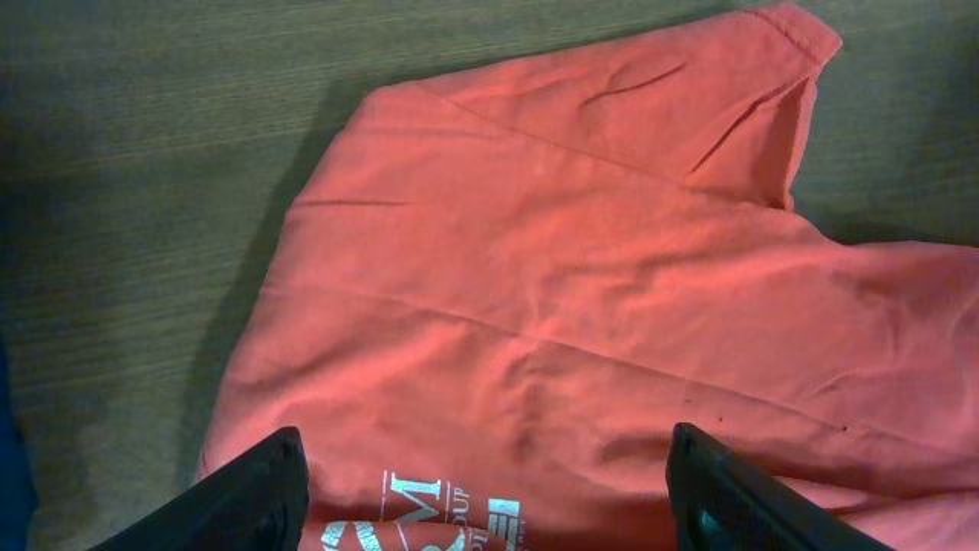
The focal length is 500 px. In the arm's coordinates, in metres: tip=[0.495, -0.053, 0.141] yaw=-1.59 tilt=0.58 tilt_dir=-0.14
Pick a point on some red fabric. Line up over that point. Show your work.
Red fabric: pixel (556, 283)
Spot straight below the gripper: (464, 381)
Gap right in the picture ≈ 0.044 m
Gap up in the picture ≈ 0.048 m
Picture right, in the arm's axes = (cos(yaw), sin(yaw)) = (cos(-1.59), sin(-1.59)) = (-0.019, -1.000)
Picture up, in the arm's axes = (-sin(yaw), cos(yaw)) = (1.000, -0.019)
Move = gap right · picture right + gap up · picture up = 0.044 · (-0.019, -1.000) + 0.048 · (1.000, -0.019) = (0.047, -0.045) m
Goal = tip + move = (0.495, -0.053) + (0.047, -0.045) = (0.542, -0.098) m
Length of the move = √(0.047² + (-0.045)²) = 0.065 m
Already lined up (within 0.02 m)? 0.065 ≥ 0.02, so no
